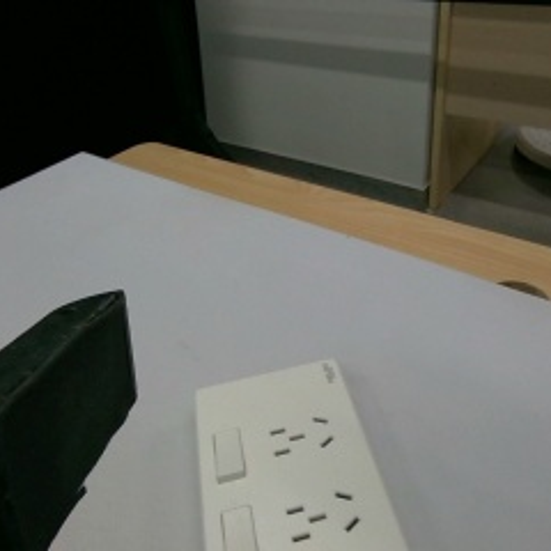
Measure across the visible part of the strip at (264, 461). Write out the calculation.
True size ≈ 8.6 cm
Edge pixels: (201, 466), (373, 455)
Size in the image = √((373 − 201)² + (466 − 455)²) = 172 px
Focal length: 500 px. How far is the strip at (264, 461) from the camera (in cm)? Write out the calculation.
Distance from the camera = focal length × true size ÷ size in the image = 500 × 8.6 ÷ 172 = 25.0 cm
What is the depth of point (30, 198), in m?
0.550
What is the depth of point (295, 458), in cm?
24.8
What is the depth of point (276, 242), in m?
0.447
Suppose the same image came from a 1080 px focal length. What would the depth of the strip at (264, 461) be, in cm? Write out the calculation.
Distance from the camera = focal length × true size ÷ size in the image = 1080 × 8.6 ÷ 172 = 54.0 cm
